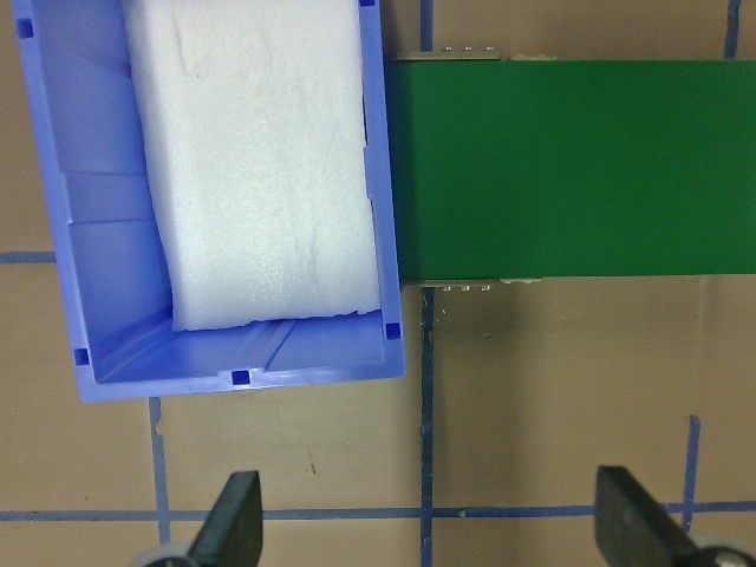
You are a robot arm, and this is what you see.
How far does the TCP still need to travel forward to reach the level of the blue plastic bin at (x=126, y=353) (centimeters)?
20.5

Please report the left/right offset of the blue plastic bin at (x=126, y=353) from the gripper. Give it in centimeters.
left: 18.5

